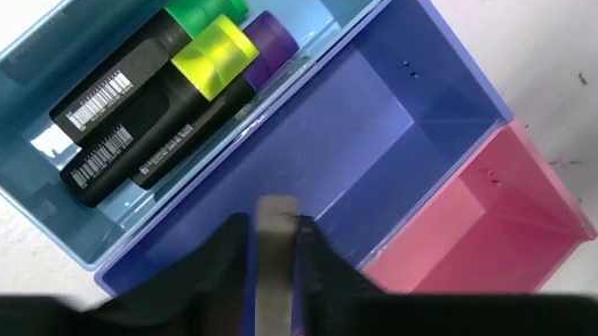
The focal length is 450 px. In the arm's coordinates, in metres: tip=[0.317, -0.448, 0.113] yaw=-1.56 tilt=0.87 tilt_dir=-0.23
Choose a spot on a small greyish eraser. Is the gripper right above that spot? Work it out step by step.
Small greyish eraser: at (277, 279)
Going straight down, the gripper lands at: (270, 225)
Gap right in the image ≈ -0.002 m
Gap up in the image ≈ -0.013 m
Image right, in the arm's axes = (cos(yaw), sin(yaw)) = (cos(-1.56), sin(-1.56)) = (0.011, -1.000)
Image up, in the arm's axes = (-sin(yaw), cos(yaw)) = (1.000, 0.011)
Move = gap right × image right + gap up × image up = -0.002 × (0.011, -1.000) + (-0.013) × (1.000, 0.011) = (-0.013, 0.002) m
Target = tip + move = (0.317, -0.448) + (-0.013, 0.002) = (0.304, -0.446) m
Distance to move = √((-0.013)² + 0.002²) = 0.013 m
Lined up (within 0.02 m)? 0.013 < 0.02, so yes
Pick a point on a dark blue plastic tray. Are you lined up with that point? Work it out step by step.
Dark blue plastic tray: at (387, 124)
Going straight down, the gripper lands at: (270, 225)
Gap right in the image ≈ 0.088 m
Gap up in the image ≈ 0.040 m
Image right, in the arm's axes = (cos(yaw), sin(yaw)) = (cos(-1.56), sin(-1.56)) = (0.011, -1.000)
Image up, in the arm's axes = (-sin(yaw), cos(yaw)) = (1.000, 0.011)
Move = gap right × image right + gap up × image up = 0.088 × (0.011, -1.000) + 0.040 × (1.000, 0.011) = (0.041, -0.088) m
Target = tip + move = (0.317, -0.448) + (0.041, -0.088) = (0.358, -0.536) m
Distance to move = √(0.041² + (-0.088)²) = 0.097 m
Lined up (within 0.02 m)? 0.097 ≥ 0.02, so no
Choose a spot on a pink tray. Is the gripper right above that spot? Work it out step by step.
Pink tray: at (502, 228)
Going straight down, the gripper lands at: (270, 225)
Gap right in the image ≈ 0.153 m
Gap up in the image ≈ -0.019 m
Image right, in the arm's axes = (cos(yaw), sin(yaw)) = (cos(-1.56), sin(-1.56)) = (0.011, -1.000)
Image up, in the arm's axes = (-sin(yaw), cos(yaw)) = (1.000, 0.011)
Move = gap right × image right + gap up × image up = 0.153 × (0.011, -1.000) + (-0.019) × (1.000, 0.011) = (-0.017, -0.153) m
Target = tip + move = (0.317, -0.448) + (-0.017, -0.153) = (0.300, -0.601) m
Distance to move = √((-0.017)² + (-0.153)²) = 0.154 m
Lined up (within 0.02 m)? 0.154 ≥ 0.02, so no
